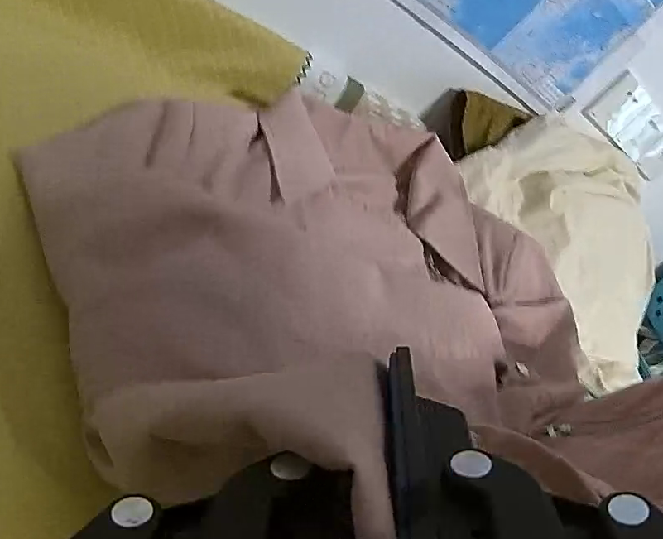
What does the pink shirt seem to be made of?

Woven fabric

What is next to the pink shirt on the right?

A crumpled cream cloth is next to the pink shirt on its right side.

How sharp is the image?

The image is somewhat soft and blurry, with little fine detail.

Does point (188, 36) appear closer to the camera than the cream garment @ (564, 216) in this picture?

Yes.

